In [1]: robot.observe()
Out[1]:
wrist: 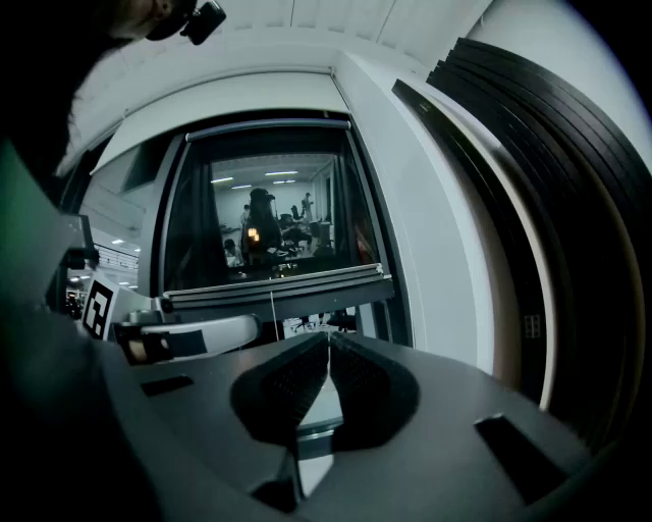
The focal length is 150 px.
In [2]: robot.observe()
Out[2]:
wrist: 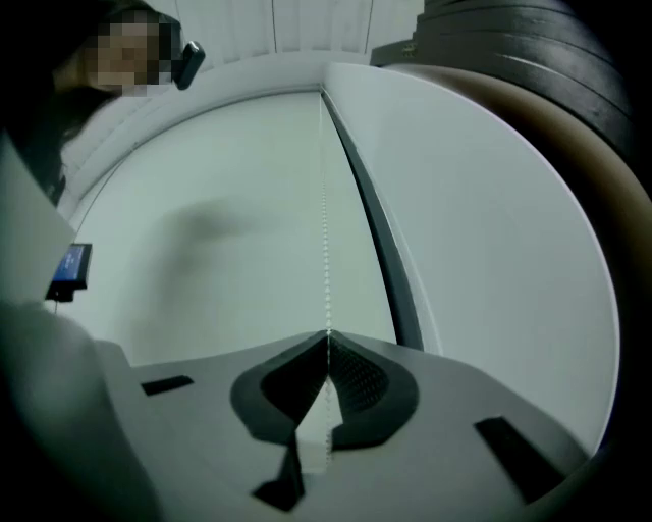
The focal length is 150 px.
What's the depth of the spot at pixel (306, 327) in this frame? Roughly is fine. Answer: About 225mm
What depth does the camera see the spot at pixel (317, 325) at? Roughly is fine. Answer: About 228mm
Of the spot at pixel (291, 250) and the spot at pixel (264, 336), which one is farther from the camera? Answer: The spot at pixel (291, 250)
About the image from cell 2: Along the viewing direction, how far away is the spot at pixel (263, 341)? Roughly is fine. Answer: About 212mm
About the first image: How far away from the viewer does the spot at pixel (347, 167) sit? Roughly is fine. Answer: About 650mm
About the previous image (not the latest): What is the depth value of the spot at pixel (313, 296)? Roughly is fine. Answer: About 476mm
